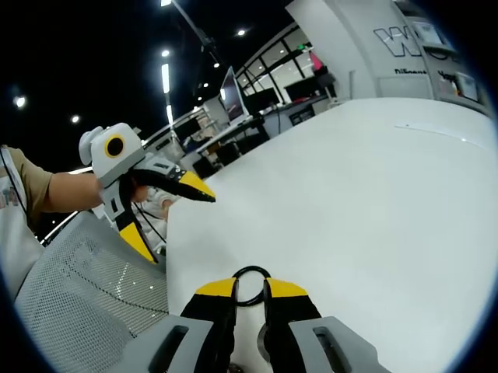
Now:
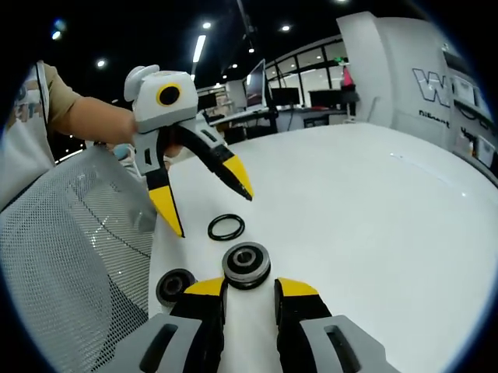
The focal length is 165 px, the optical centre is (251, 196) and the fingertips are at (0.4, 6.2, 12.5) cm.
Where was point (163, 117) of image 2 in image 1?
[118, 167]
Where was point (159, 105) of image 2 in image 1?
[110, 158]
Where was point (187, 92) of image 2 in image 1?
[129, 137]
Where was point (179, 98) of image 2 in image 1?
[124, 146]
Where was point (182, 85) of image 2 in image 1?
[122, 134]
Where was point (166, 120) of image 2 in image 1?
[122, 168]
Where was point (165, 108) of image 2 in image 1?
[116, 159]
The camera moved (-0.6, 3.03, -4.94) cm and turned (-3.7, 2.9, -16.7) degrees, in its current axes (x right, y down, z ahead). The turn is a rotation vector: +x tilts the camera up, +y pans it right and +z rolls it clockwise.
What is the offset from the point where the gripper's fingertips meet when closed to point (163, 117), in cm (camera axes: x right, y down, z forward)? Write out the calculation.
Match in image 1: (118, 167)
Lens distortion: too large to triangulate
Depth by eye: about 14.7 cm
Right of the camera: about -9.5 cm
Down from the camera: about -8.6 cm
From the fingertips = (right, down, depth) - fingertips = (-9.5, -8.6, 14.7) - (0.4, 6.2, 12.5) = (-9.9, -14.8, 2.2) cm
Would the fingertips close on that exact spot? no
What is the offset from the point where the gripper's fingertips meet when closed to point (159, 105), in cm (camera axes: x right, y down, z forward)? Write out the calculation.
Match in image 1: (110, 158)
Lens distortion: too large to triangulate
Depth by eye: about 13.2 cm
Right of the camera: about -9.5 cm
Down from the camera: about -9.5 cm
From the fingertips = (right, down, depth) - fingertips = (-9.5, -9.5, 13.2) - (0.4, 6.2, 12.5) = (-9.9, -15.7, 0.7) cm
Would the fingertips close on that exact spot? no
